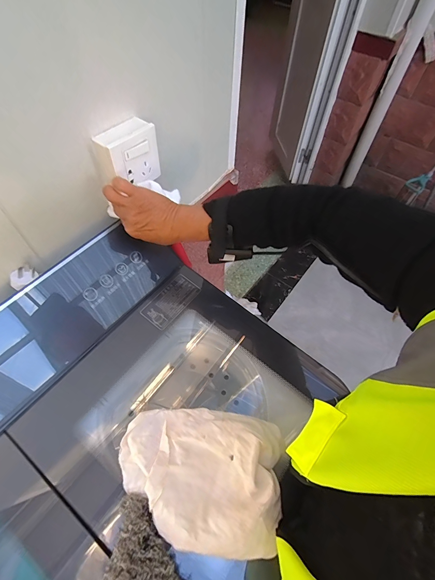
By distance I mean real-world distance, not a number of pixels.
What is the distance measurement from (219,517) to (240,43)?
762 millimetres

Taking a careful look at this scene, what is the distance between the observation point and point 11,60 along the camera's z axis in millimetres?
316

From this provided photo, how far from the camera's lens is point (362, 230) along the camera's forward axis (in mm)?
294

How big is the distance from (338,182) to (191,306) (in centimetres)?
193.7

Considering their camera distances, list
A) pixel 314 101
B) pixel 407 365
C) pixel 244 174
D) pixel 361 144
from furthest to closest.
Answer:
1. pixel 244 174
2. pixel 361 144
3. pixel 314 101
4. pixel 407 365

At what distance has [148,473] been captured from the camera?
1.119 feet

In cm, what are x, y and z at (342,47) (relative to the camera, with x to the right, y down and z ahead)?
(64.3, -124.5, 152.7)

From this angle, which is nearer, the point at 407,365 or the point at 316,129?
the point at 407,365

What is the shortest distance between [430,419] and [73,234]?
0.504m

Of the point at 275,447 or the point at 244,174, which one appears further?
the point at 244,174

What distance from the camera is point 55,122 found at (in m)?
0.375

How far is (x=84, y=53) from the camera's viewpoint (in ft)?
1.197

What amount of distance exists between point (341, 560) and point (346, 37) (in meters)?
2.029

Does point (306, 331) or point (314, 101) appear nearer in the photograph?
point (306, 331)

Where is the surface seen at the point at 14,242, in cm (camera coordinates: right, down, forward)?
(-28.7, -6.7, 42.1)

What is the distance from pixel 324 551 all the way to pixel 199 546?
0.446 ft

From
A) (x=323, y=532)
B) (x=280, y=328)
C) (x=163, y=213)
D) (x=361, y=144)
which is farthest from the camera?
(x=361, y=144)

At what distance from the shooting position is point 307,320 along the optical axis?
159.9 centimetres

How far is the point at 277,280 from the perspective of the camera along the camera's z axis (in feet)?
5.730

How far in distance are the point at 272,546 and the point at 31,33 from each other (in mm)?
617

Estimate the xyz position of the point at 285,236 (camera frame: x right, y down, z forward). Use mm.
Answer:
(85, -67, 374)

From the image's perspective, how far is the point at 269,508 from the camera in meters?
0.336

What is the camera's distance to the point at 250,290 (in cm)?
171.3
